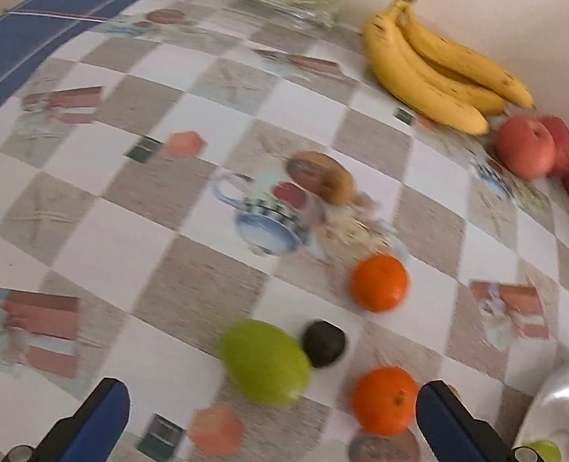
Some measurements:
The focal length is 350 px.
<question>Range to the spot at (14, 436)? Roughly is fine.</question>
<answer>5 in</answer>
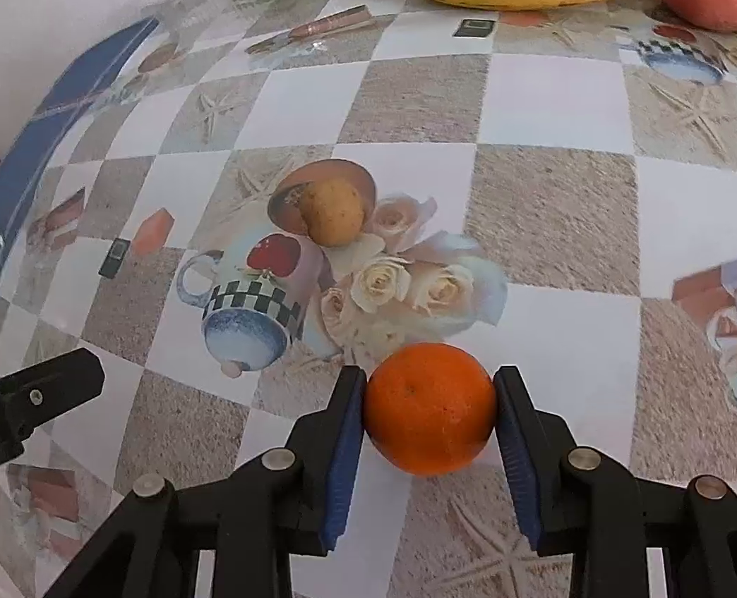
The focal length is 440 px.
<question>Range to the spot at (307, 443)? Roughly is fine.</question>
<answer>4 in</answer>
